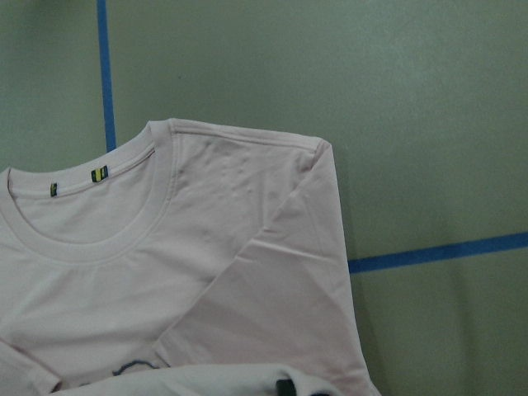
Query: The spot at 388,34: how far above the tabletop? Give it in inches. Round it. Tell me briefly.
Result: The spot at 388,34 is 0 in above the tabletop.
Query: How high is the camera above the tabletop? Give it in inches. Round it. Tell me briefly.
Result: The lens's height over the tabletop is 12 in.
